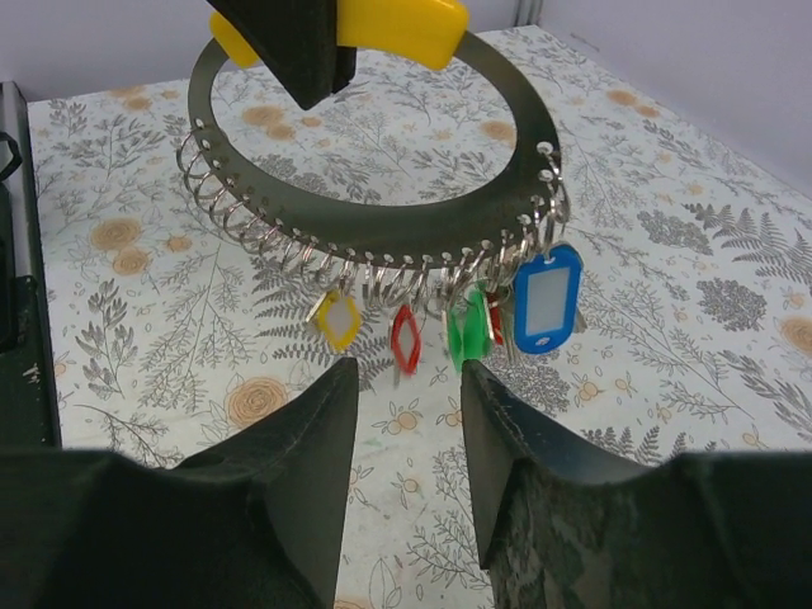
- how far is the yellow grip at x=419, y=31 in front of gripper along the direction its pointing
- 5.3 centimetres
- I want to know the distance between the gripper fingertips and the blue tag at x=548, y=282.
- 5.6 centimetres
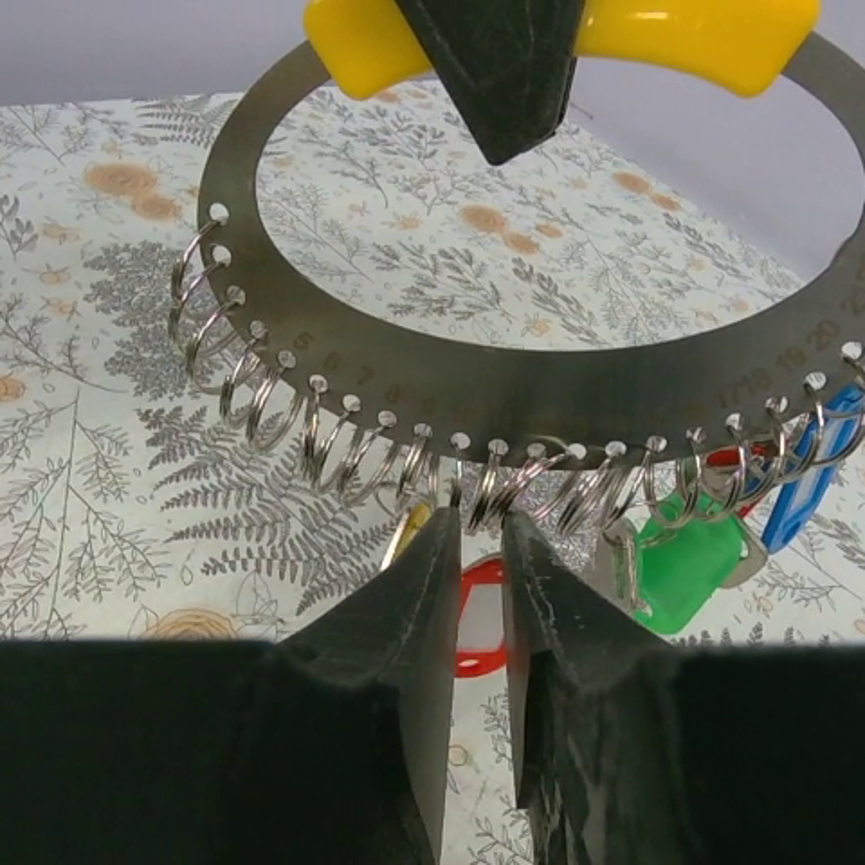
- how far is the yellow grip at x=734, y=44 in front of gripper along the direction its pointing
- 3.7 centimetres
